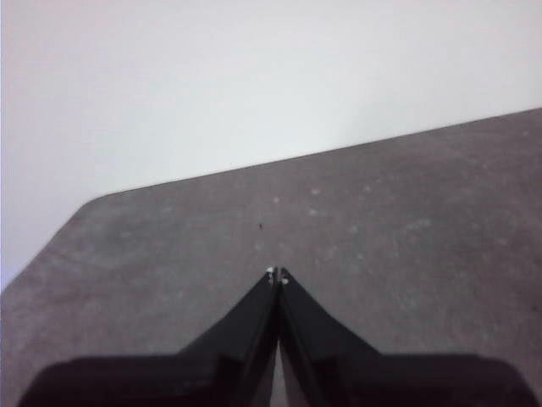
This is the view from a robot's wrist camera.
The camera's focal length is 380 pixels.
Is the point at (521, 44) or is the point at (472, 308) the farther one from the camera? The point at (521, 44).
how far away is the point at (299, 207) from the camera in this shot 0.586 m.
The point at (494, 91) is how far from the camera? 0.786 m.
